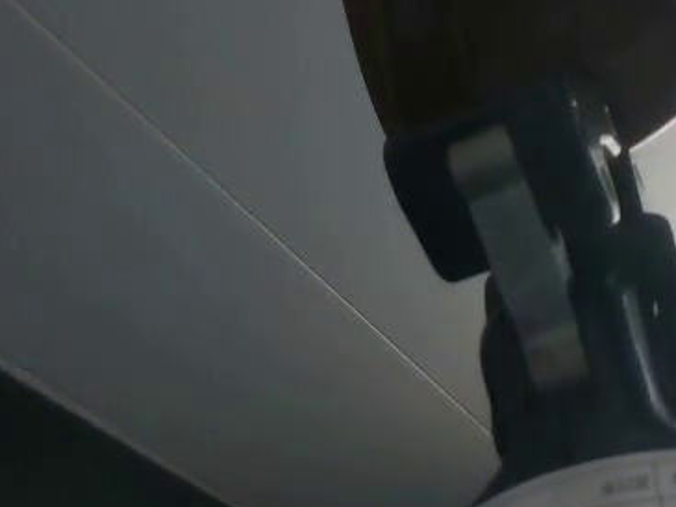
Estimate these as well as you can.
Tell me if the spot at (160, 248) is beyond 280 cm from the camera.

no

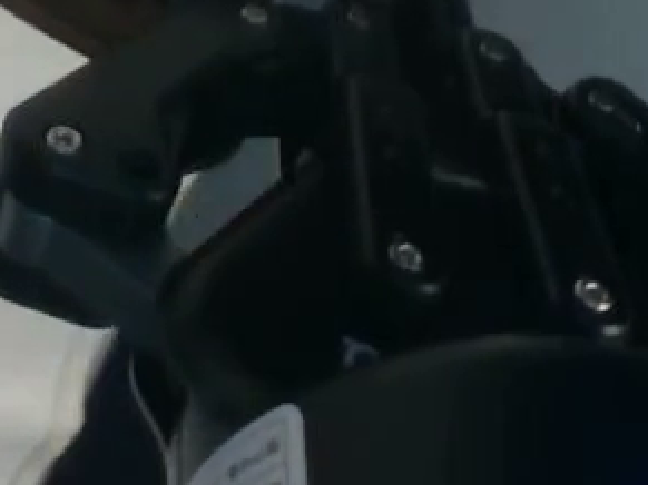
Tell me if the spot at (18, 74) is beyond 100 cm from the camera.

no

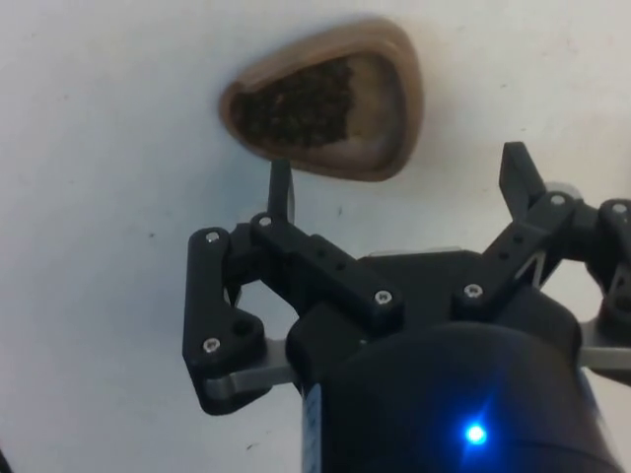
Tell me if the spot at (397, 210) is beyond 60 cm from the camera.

no

